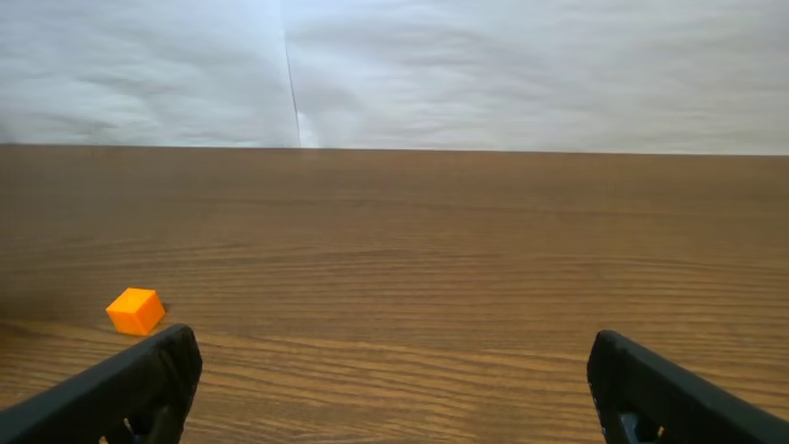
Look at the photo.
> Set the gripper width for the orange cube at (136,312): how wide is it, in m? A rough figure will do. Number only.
0.04
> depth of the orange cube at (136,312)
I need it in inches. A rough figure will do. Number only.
12
